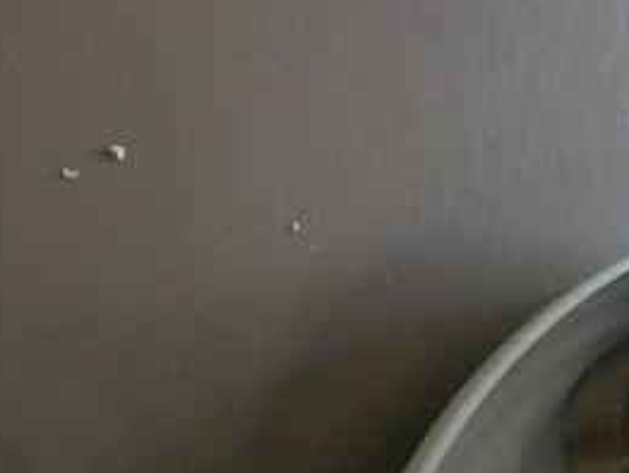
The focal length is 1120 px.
- Where along the depth axis is the spot at pixel (x=366, y=224), counting from the camera? Use a full sentence.
- The range from the camera to the spot at pixel (x=366, y=224) is 0.206 meters.
- Tell me how far into the scene the spot at pixel (x=459, y=354) sits, measured from the camera. Use a full sentence.
- The camera is separated from the spot at pixel (x=459, y=354) by 0.213 meters.
- Could you estimate how far the spot at pixel (x=282, y=380) is from the camera? Use a full sentence.
- From where the picture was taken, the spot at pixel (x=282, y=380) is about 0.197 meters away.
